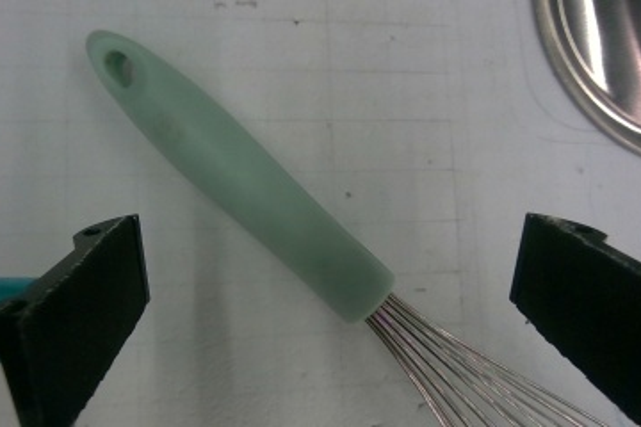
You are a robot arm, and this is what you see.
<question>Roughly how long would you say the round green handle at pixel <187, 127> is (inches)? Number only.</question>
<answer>5.3</answer>
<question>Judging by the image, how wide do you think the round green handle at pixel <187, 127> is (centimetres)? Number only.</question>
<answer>2.4</answer>
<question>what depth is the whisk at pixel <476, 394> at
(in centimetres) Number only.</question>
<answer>14.6</answer>
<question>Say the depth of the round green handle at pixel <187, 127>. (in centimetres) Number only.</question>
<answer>12.3</answer>
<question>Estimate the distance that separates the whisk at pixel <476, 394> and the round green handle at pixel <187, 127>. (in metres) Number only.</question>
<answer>0.143</answer>
